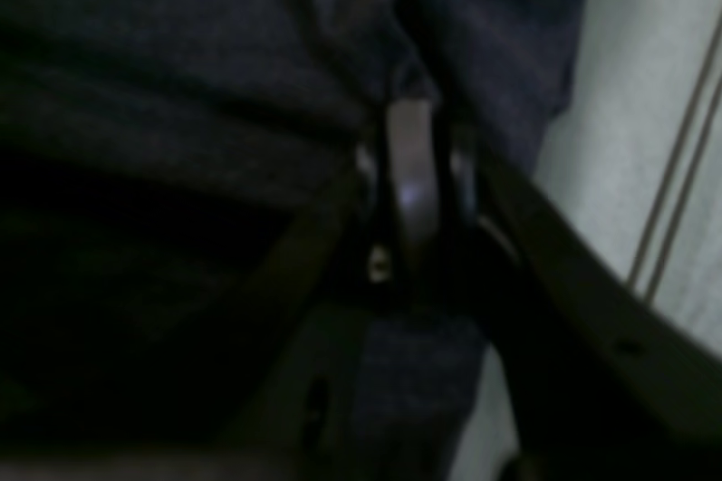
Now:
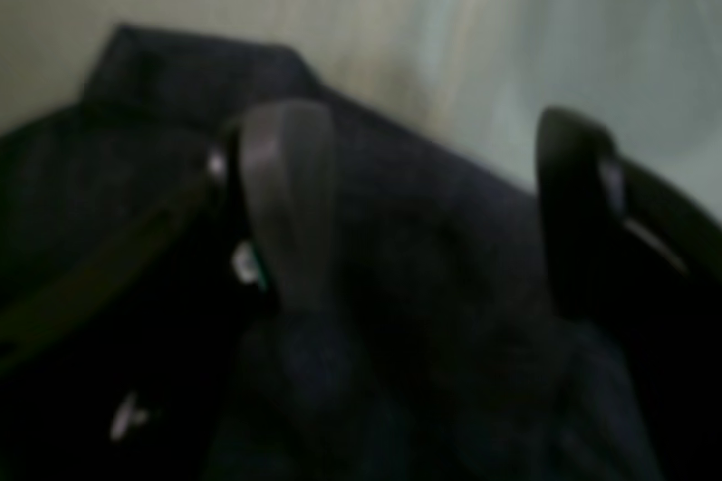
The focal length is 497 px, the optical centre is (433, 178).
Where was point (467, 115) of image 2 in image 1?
out of view
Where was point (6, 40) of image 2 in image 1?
out of view
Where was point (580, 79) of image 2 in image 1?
out of view
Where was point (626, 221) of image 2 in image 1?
on the gripper
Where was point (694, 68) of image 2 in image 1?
out of view
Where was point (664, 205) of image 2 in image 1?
on the gripper
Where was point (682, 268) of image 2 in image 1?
on the gripper
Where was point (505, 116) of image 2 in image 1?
out of view
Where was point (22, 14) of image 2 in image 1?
out of view
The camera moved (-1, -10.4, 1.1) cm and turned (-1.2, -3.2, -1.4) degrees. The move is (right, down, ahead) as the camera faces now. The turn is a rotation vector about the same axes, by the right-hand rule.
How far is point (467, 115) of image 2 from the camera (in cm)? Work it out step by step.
In image 1: out of view, so can't triangulate
Depth ≈ 15.0 cm
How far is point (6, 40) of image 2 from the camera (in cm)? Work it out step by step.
In image 1: out of view, so can't triangulate
Depth ≈ 15.8 cm
